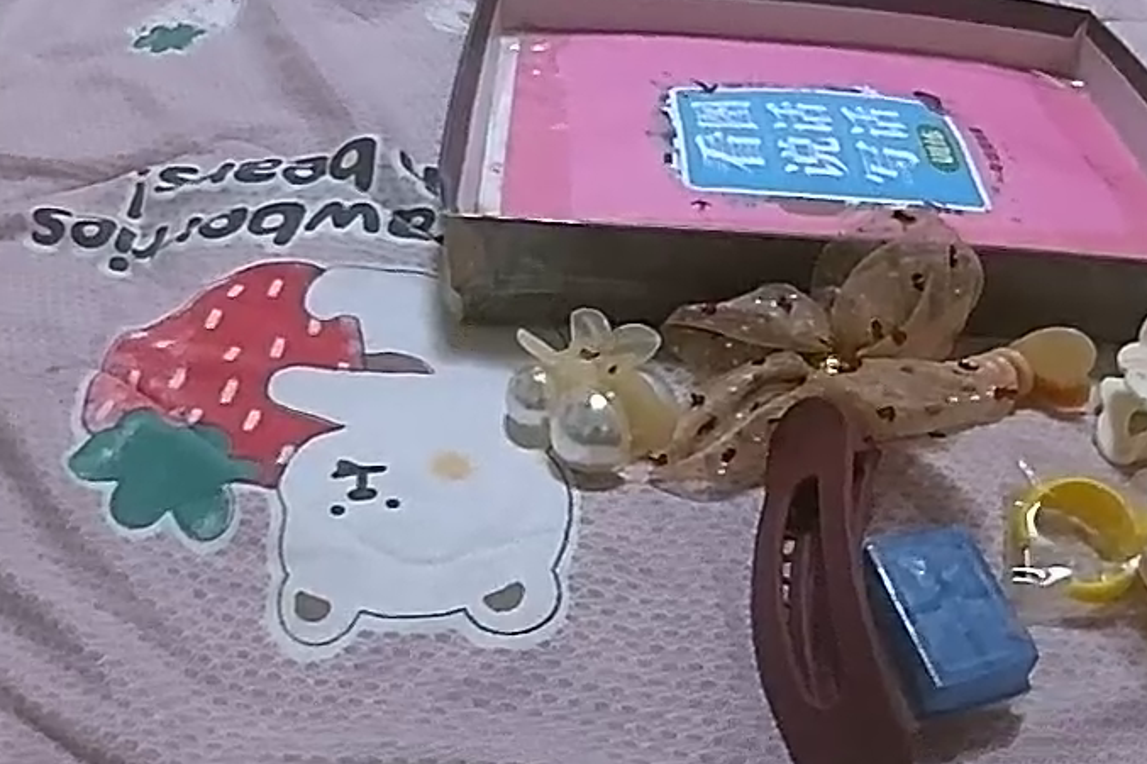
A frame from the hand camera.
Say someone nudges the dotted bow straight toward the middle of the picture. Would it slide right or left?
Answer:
left
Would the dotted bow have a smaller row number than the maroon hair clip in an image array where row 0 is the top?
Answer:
yes
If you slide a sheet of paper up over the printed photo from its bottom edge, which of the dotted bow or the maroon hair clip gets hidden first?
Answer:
the maroon hair clip
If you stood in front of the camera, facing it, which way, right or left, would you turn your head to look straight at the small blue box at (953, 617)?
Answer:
left
